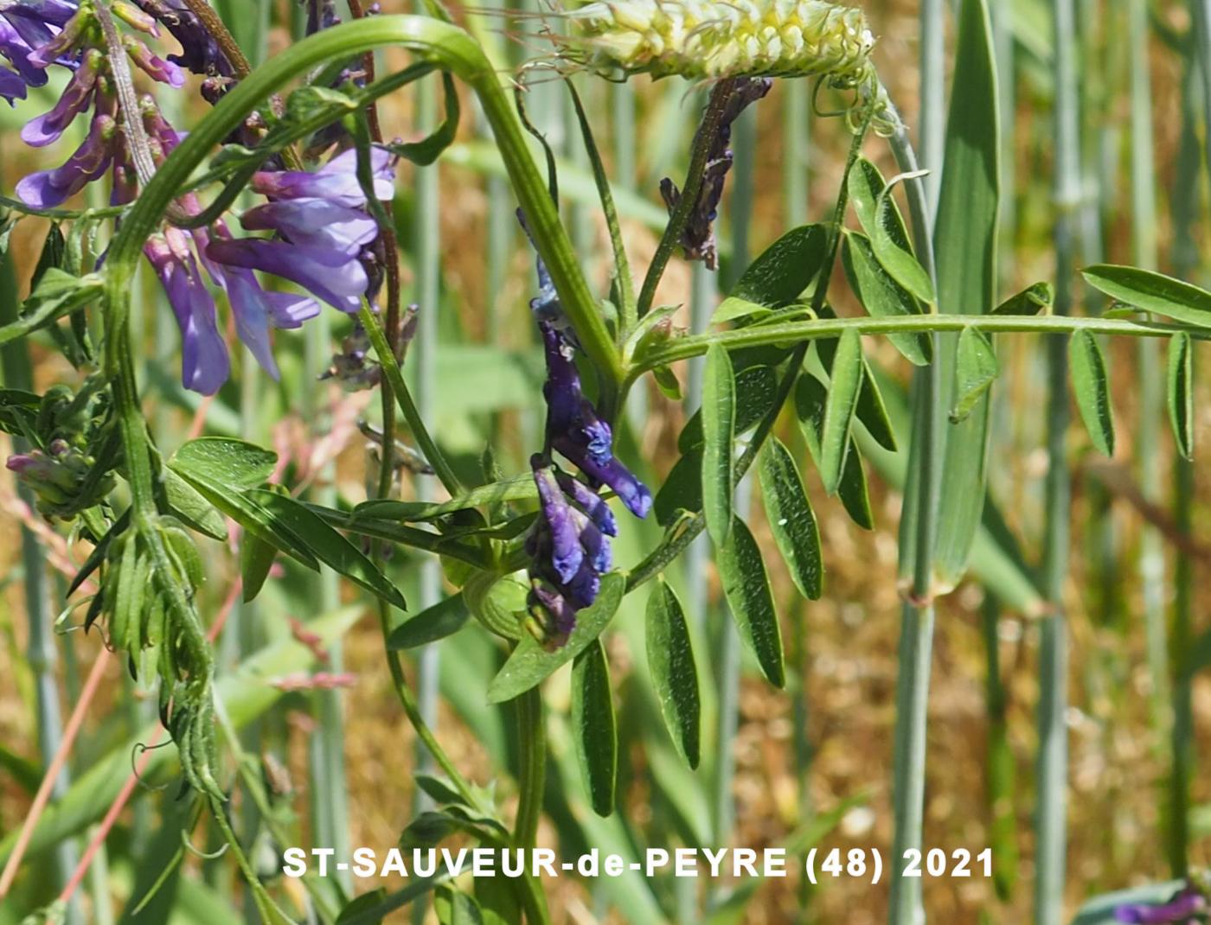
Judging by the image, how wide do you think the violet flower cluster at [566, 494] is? About 0.010 m.
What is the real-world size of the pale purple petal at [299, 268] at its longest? About 0.014 m.
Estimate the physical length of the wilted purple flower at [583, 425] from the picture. About 0.021 m.
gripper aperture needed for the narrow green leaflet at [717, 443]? About 0.003 m.
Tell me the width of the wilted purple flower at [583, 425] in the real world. About 0.005 m.
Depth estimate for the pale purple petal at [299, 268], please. About 0.202 m.
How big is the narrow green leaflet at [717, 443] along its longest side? About 0.019 m.
